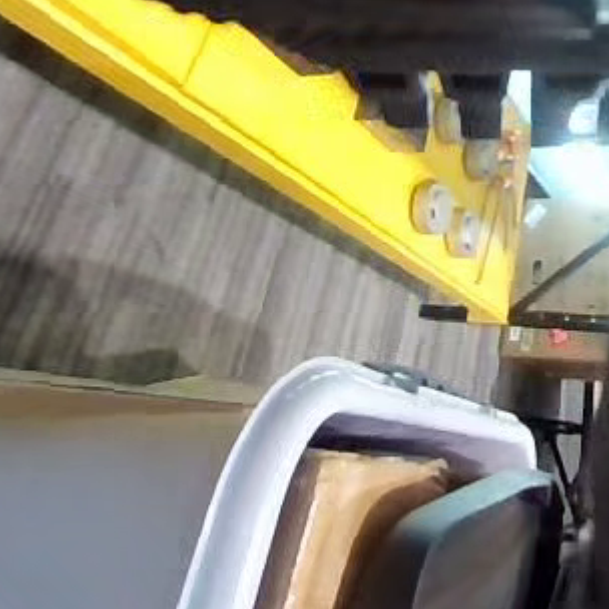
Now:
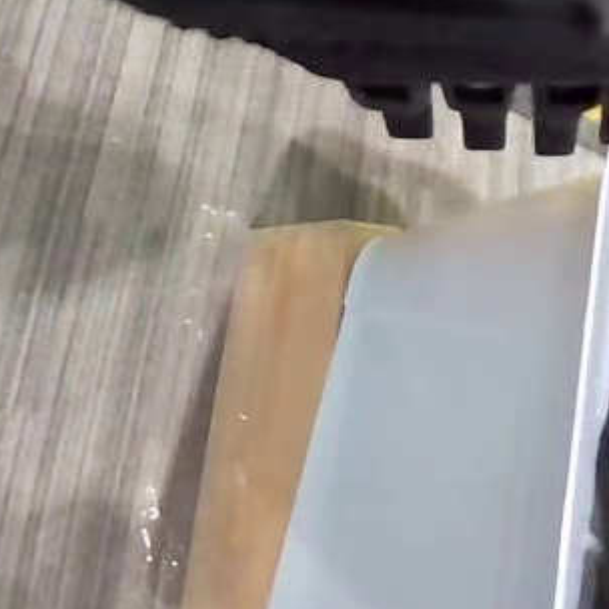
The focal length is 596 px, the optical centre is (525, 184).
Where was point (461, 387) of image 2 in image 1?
out of view
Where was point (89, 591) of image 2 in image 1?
out of view
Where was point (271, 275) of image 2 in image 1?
out of view
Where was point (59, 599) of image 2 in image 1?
out of view
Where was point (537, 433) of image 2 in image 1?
out of view
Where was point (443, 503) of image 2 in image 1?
out of view
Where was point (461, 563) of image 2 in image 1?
out of view
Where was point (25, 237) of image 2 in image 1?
out of view
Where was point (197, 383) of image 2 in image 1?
out of view
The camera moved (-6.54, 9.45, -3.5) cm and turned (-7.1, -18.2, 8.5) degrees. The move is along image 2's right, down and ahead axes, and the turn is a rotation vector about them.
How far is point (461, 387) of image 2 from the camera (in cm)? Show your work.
Same point in image 1: out of view, so can't triangulate
Estimated depth ~ 43.4 cm
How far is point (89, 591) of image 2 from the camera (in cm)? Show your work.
Same point in image 1: out of view, so can't triangulate
Estimated depth ~ 56.9 cm
